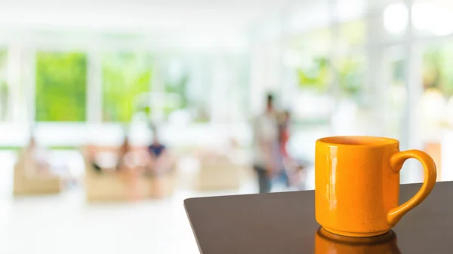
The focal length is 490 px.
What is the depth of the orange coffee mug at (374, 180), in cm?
68.7
